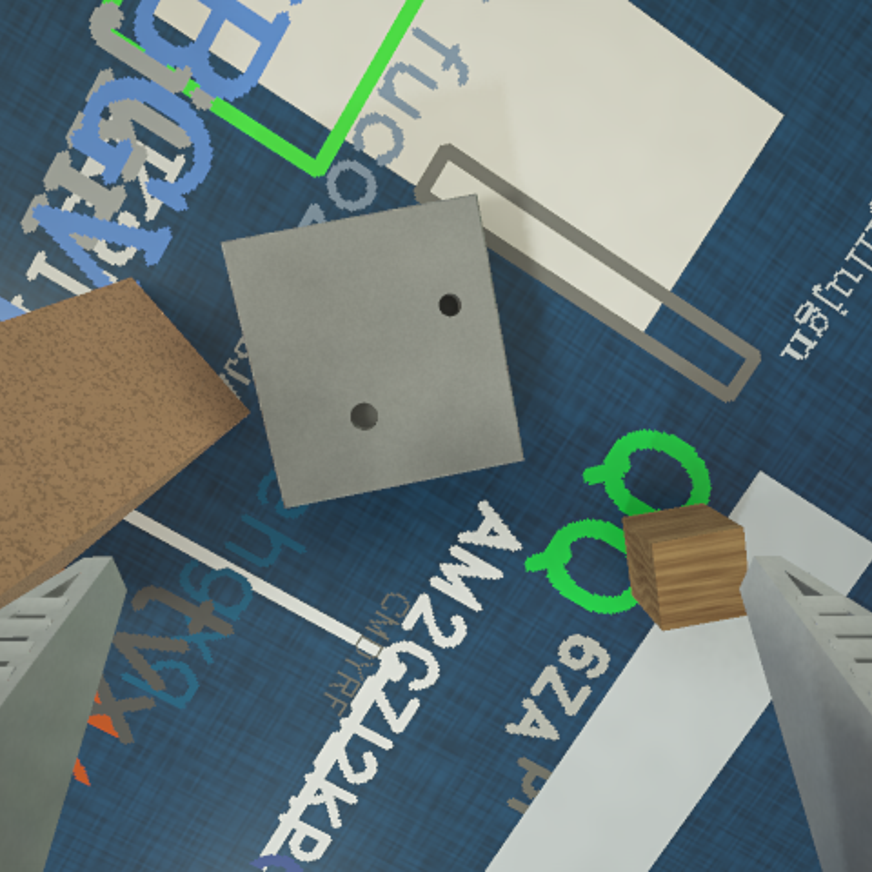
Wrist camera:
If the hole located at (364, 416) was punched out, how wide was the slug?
0.007 metres.

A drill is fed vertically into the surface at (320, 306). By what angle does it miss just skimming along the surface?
90°.

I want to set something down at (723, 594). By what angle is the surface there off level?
0°.

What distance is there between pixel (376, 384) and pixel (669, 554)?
0.083 metres.

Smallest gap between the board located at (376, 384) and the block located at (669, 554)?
0.036 metres.

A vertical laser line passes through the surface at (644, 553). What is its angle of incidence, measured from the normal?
90°.

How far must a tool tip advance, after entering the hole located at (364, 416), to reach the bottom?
0.005 metres.

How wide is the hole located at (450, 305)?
0.005 metres.

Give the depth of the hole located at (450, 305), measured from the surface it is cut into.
0.011 metres.

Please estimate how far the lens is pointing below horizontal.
81°.

